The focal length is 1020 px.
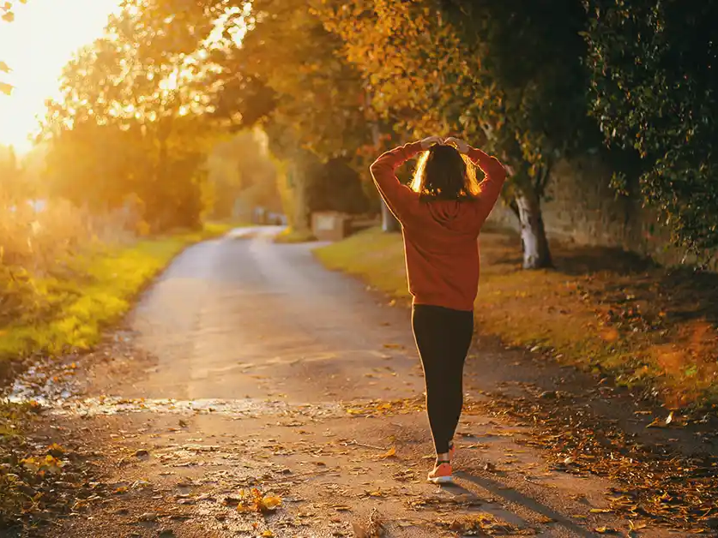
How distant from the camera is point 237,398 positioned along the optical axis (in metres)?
10.2

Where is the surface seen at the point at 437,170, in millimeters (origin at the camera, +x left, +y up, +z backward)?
(-501, 636, -6531)

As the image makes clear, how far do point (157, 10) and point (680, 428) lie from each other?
11.5m

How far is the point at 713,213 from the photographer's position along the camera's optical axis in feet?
37.1

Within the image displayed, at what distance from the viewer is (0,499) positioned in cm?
635

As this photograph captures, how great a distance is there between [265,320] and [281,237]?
36.0m

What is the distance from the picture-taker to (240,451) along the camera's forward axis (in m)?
7.73

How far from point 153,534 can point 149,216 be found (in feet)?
167

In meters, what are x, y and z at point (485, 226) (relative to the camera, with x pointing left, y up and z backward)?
(-4.13, 1.39, -33.34)

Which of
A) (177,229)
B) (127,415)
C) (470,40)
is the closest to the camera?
(127,415)

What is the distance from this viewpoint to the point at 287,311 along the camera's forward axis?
18620mm

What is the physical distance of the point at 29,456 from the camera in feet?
25.1

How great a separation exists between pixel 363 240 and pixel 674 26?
89.1ft

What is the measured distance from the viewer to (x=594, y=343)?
489 inches

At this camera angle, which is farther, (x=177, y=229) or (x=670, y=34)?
(x=177, y=229)

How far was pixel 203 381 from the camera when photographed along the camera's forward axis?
11.4m

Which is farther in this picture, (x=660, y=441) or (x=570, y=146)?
(x=570, y=146)

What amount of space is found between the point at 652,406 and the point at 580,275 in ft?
31.9

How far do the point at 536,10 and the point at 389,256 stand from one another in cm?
1364

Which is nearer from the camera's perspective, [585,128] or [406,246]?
[406,246]

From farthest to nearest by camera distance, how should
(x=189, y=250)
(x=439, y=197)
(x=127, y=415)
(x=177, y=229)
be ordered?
1. (x=177, y=229)
2. (x=189, y=250)
3. (x=127, y=415)
4. (x=439, y=197)

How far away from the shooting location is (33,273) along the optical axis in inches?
795

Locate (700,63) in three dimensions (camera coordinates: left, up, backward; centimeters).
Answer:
(-363, 218, -1078)
